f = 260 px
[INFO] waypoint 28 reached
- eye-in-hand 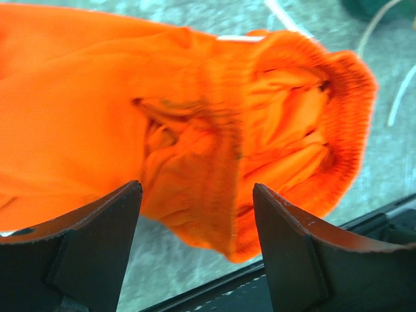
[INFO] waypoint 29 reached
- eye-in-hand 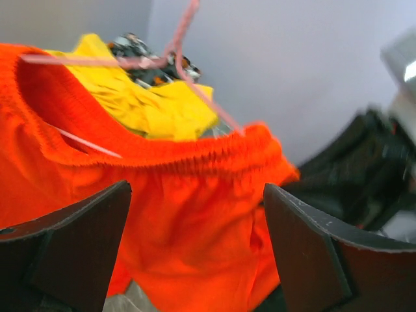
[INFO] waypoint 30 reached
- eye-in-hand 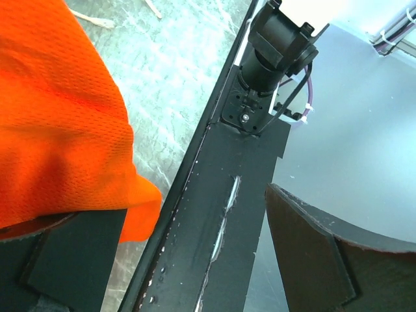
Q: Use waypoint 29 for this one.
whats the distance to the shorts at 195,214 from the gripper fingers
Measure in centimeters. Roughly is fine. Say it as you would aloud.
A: Twelve centimetres.
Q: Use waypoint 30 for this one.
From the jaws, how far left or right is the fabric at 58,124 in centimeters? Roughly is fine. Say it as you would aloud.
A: Four centimetres to the left.
